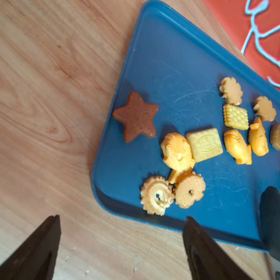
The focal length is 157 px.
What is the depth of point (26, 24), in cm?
16.0
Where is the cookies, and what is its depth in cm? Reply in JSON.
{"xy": [205, 145], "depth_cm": 20.7}
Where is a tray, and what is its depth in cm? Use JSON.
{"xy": [174, 61], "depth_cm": 22.8}
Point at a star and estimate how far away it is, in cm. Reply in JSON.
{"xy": [135, 116], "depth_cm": 16.6}
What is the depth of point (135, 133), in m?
0.165
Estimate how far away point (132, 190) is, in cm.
17.2
